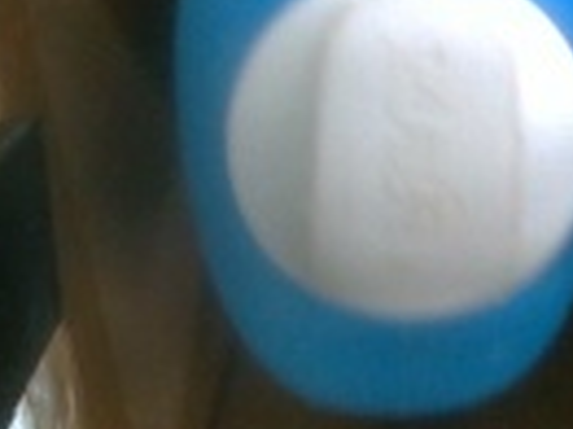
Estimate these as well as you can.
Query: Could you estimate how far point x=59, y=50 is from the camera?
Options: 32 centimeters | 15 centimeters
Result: 15 centimeters
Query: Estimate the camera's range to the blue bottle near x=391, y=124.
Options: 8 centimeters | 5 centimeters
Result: 8 centimeters
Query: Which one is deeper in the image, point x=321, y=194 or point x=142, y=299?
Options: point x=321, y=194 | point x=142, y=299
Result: point x=142, y=299
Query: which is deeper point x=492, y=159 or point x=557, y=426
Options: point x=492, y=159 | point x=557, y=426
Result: point x=557, y=426
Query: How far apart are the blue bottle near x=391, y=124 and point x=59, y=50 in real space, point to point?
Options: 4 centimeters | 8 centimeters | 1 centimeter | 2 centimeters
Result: 8 centimeters
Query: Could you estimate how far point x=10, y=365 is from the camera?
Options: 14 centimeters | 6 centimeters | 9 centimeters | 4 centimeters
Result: 9 centimeters
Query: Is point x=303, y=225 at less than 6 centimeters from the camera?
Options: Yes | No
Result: No
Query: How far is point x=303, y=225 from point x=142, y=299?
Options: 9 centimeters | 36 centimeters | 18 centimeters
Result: 9 centimeters
